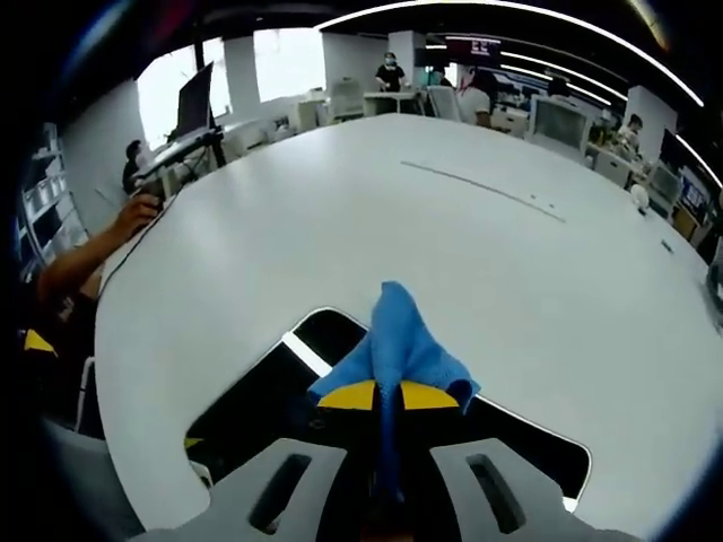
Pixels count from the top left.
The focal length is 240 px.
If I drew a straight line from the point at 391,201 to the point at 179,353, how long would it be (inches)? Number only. 11.0
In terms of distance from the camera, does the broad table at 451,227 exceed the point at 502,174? no
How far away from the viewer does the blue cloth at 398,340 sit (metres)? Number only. 0.115
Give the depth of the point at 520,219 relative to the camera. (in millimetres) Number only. 255
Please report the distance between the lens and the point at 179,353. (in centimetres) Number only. 14.2
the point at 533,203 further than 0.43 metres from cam no
